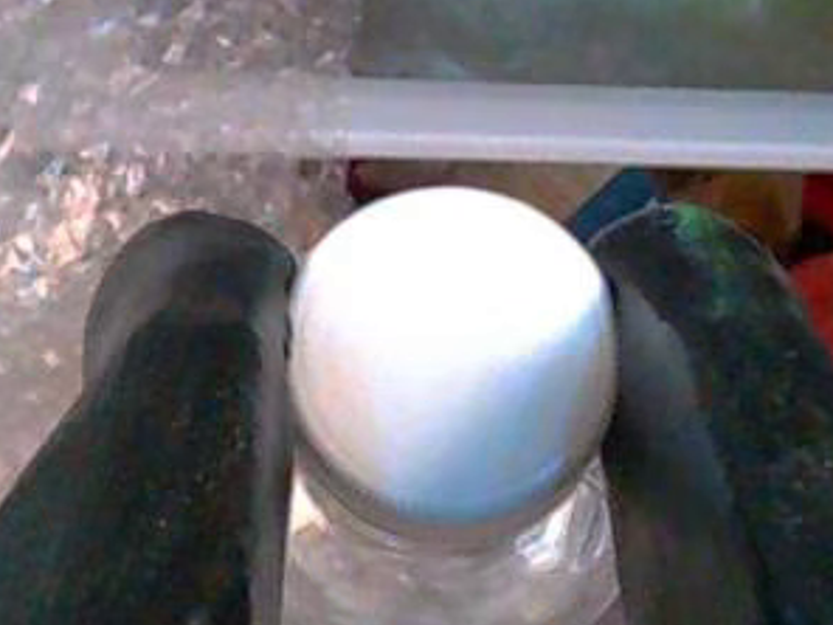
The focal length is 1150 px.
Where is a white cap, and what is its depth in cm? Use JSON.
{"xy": [454, 319], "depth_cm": 8.5}
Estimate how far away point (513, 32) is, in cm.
45.9
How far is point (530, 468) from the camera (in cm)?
8.3
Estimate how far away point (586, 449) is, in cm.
8.5
